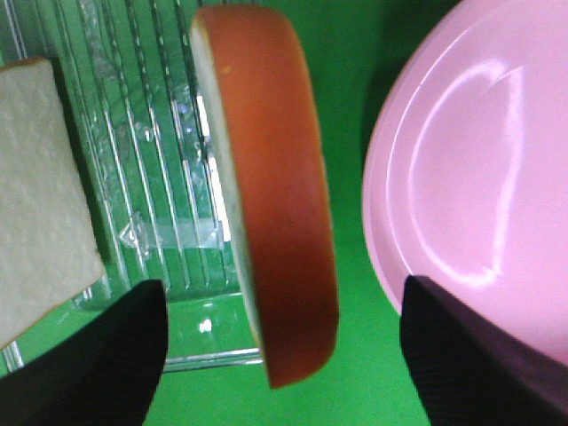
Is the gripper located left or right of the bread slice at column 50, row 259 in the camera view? right
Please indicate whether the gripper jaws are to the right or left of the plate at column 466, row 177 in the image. left
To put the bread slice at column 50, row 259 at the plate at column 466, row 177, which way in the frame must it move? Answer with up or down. up
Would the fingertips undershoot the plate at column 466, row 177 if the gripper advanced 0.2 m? No
